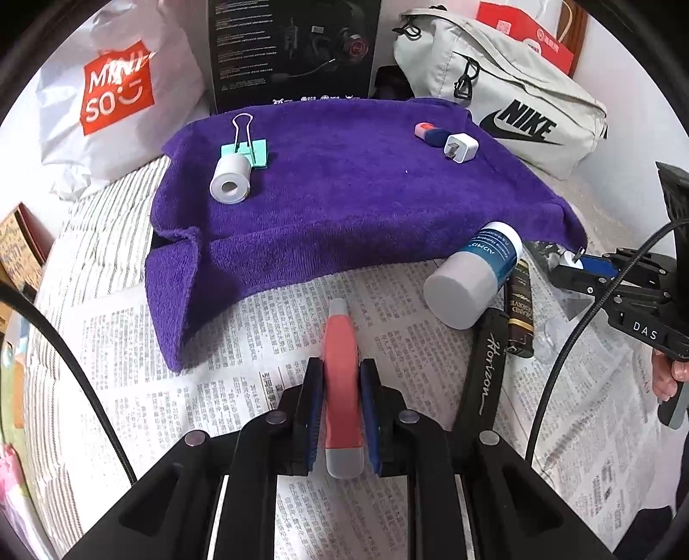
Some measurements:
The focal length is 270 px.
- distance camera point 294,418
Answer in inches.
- Close to 3in.
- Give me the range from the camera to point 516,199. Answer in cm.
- It's roughly 21cm from the lens.
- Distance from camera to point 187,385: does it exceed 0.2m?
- Nope.
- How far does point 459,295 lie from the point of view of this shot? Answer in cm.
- Approximately 12cm.
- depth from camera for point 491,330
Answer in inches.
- Maybe 5in.
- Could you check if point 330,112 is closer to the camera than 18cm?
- Nope.
